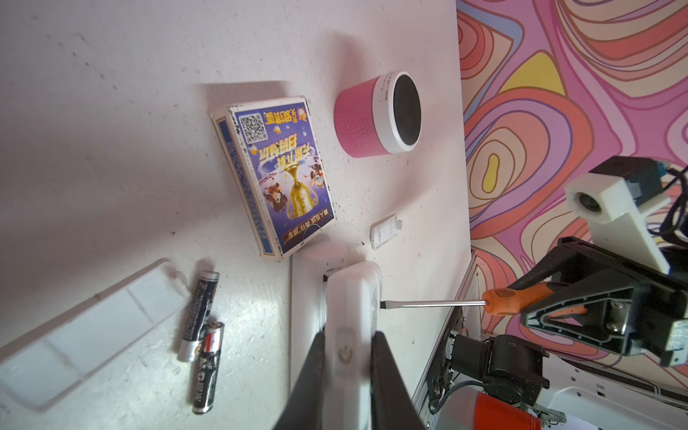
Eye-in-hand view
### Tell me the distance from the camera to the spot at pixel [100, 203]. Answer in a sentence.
The spot at pixel [100, 203] is at a depth of 10.3 centimetres.

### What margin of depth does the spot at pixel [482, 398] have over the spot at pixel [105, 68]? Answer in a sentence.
Measured from the camera, the spot at pixel [482, 398] sits behind the spot at pixel [105, 68] by 63.5 centimetres.

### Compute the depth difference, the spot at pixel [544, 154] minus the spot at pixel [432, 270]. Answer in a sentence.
The distance from the camera to the spot at pixel [544, 154] exceeds that to the spot at pixel [432, 270] by 11.2 centimetres.

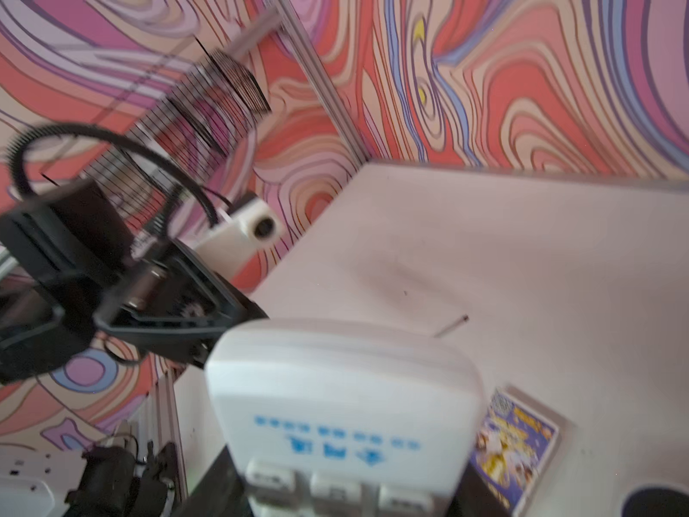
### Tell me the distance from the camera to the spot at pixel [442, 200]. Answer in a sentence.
The spot at pixel [442, 200] is at a depth of 54.7 centimetres.

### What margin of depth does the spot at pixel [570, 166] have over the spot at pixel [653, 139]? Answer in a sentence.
Measured from the camera, the spot at pixel [570, 166] sits behind the spot at pixel [653, 139] by 9.2 centimetres.

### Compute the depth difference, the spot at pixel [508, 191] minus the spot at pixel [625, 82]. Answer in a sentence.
The distance from the camera to the spot at pixel [508, 191] exceeds that to the spot at pixel [625, 82] by 13.5 centimetres.

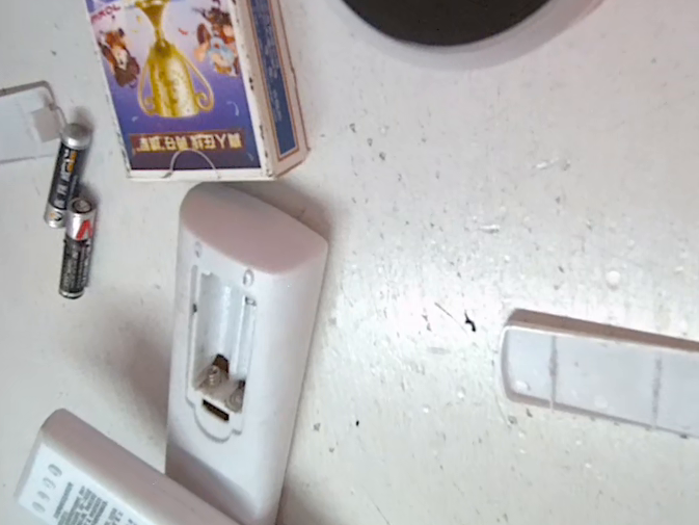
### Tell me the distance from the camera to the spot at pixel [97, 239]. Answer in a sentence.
The spot at pixel [97, 239] is at a depth of 27.5 centimetres.

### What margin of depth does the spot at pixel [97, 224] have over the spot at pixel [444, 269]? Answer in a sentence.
Measured from the camera, the spot at pixel [97, 224] sits behind the spot at pixel [444, 269] by 6.7 centimetres.

